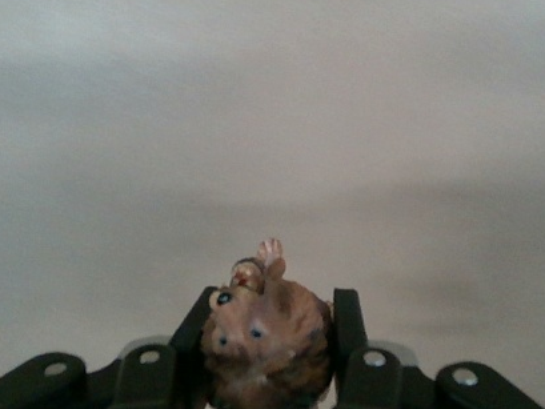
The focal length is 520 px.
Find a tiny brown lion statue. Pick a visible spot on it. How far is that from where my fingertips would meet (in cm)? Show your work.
Where the fingertips would meet: pixel (278, 338), depth ≈ 16.4 cm
Tiny brown lion statue: pixel (268, 344), depth ≈ 11.6 cm
Forward = object depth - fingertip depth = 11.6 - 16.4 = -4.8 cm
Right of the fingertips ≈ 0.1 cm
Down from the fingertips ≈ -1.7 cm
Total distance = √(forward² + right² + down²) = √((-4.8)² + 0.1² + (-1.7)²) = 5.1 cm
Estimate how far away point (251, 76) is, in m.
0.270
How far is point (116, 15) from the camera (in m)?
0.271
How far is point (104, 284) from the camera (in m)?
0.305
